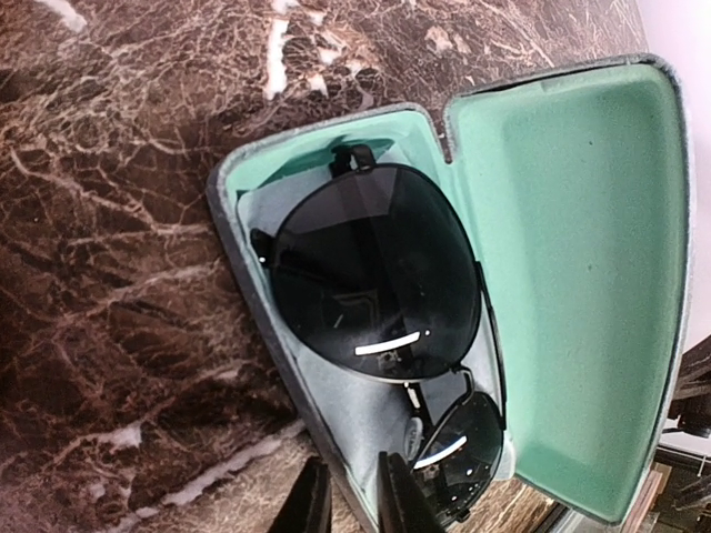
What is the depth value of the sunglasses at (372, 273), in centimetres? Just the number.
9.2
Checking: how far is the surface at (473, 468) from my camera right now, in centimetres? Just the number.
11.7
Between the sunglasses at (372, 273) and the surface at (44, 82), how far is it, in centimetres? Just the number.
9.2
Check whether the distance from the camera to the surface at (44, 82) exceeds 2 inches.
yes
